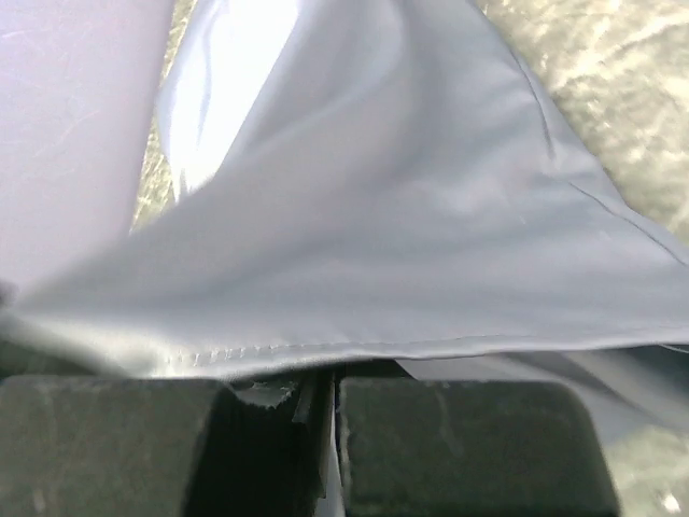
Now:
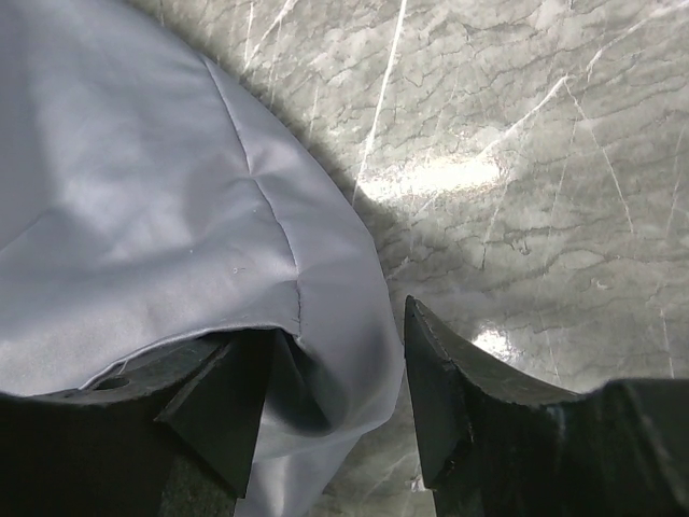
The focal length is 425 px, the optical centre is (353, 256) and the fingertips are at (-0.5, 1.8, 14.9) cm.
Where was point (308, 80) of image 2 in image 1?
[655, 100]
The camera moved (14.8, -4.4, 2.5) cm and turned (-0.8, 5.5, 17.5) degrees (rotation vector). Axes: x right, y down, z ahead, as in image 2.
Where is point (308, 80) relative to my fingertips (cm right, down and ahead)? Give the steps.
In image 1: (655, 100)
Lens distortion: small
Corrected for the turn = (655, 100) rotated by (0.8, -5.5, -17.5) degrees = (542, 28)
Parallax in x = 542 − 308 = 234 px
Pixels from centre = 542 − 353 = 189 px
Depth = (focal length × move right − pixels from centre × move ahead) / parallax = (425 × 14.8 − 189 × 2.5) / 234 = (6290 − 472.5) / 234 = 5817.5 / 234 = 24.9 cm
Right of the camera = (x − centre x) × depth / focal length = (308 − 353) × 24.9 / 425 = -2.6 cm
Down from the camera = (y − centre y) × depth / focal length = (80 − 256) × 24.9 / 425 = -10.3 cm
From the fingertips = (right, down, depth) − fingertips = (-2.6, -10.3, 24.9) − (-0.5, 1.8, 14.9) = (-2.1, -12.1, 10.0) cm
Between the fingers? no
